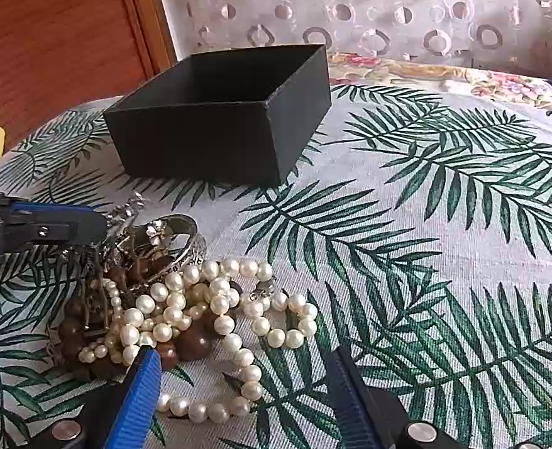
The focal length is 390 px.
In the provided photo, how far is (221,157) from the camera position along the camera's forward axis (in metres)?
0.234

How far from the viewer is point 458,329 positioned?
142 millimetres

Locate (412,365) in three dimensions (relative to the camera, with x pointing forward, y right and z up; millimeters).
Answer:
(133, 53, -52)

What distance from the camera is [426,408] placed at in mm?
119

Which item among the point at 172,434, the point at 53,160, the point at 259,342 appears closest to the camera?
the point at 172,434

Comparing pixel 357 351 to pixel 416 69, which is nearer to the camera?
pixel 357 351

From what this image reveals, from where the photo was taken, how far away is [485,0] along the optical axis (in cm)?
149.4

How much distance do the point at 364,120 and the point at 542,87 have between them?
1.191 metres

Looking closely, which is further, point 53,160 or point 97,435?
point 53,160

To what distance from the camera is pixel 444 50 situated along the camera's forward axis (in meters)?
1.760

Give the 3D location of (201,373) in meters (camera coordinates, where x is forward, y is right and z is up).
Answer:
(0.144, -0.029, -0.059)

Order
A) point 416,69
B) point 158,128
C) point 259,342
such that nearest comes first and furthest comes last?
point 259,342 < point 158,128 < point 416,69

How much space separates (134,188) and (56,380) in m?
0.154

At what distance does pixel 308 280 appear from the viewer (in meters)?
0.175

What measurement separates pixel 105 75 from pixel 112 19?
20.9 cm

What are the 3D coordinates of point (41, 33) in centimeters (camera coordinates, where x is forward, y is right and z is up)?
(86.2, -64.8, 56.8)

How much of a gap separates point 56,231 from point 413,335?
6.71 inches

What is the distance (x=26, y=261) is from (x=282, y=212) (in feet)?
0.570

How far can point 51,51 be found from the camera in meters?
0.914

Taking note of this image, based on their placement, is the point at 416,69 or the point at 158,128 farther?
the point at 416,69

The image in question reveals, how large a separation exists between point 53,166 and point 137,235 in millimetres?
209

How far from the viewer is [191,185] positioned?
25.5 cm

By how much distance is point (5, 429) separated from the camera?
12.5 cm
